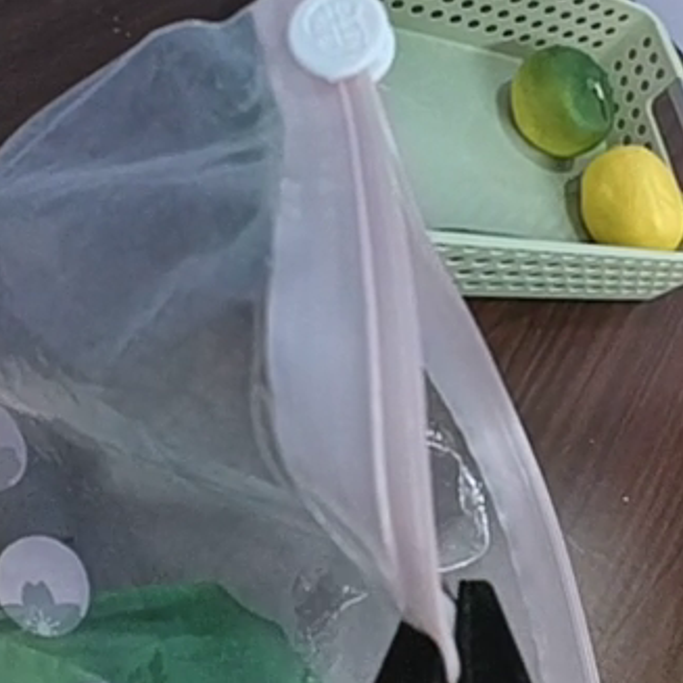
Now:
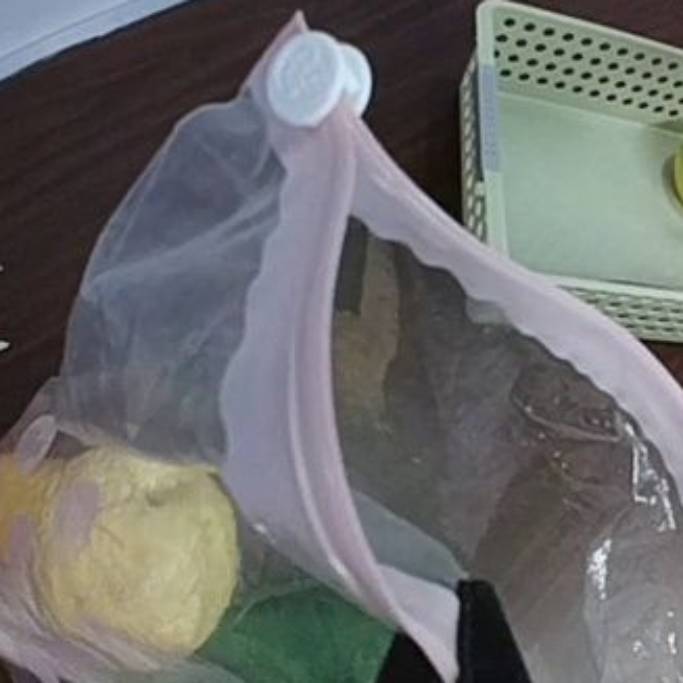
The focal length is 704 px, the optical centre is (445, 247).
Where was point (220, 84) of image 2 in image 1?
out of view
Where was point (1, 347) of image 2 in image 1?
out of view
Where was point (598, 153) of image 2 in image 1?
[422, 78]
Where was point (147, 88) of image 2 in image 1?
out of view
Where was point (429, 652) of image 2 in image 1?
on the gripper
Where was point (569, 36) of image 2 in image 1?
out of view
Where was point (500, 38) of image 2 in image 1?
out of view
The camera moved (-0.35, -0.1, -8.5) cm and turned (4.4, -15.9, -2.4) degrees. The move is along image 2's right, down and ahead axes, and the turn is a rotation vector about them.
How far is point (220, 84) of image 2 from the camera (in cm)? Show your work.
Same point in image 1: out of view, so can't triangulate
Depth by eye ≈ 45.9 cm
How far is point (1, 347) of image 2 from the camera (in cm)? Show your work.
Same point in image 1: out of view, so can't triangulate
Depth by eye ≈ 33.5 cm
